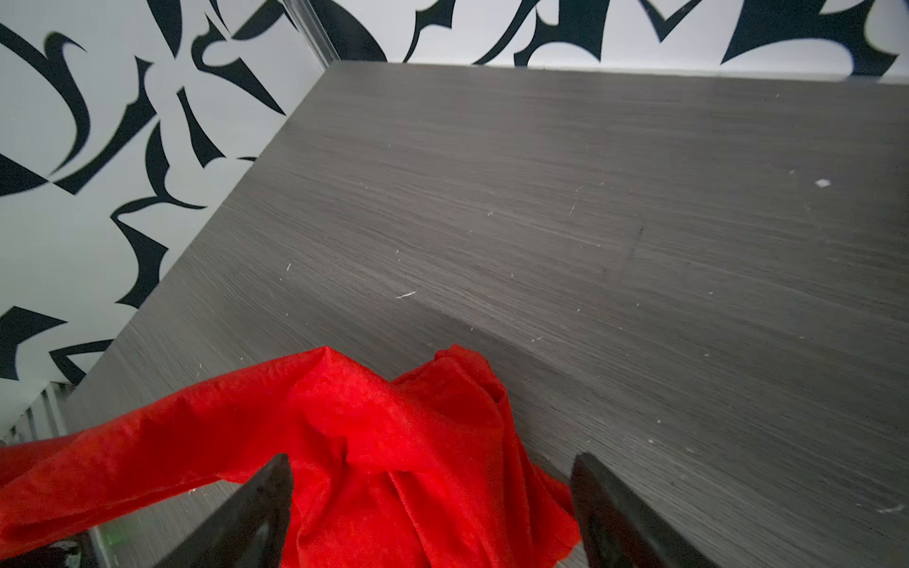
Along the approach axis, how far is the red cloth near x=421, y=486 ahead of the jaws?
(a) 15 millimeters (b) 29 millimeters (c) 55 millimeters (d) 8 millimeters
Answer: (c) 55 millimeters
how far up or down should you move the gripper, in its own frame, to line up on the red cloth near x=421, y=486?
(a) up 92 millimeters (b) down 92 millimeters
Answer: (b) down 92 millimeters
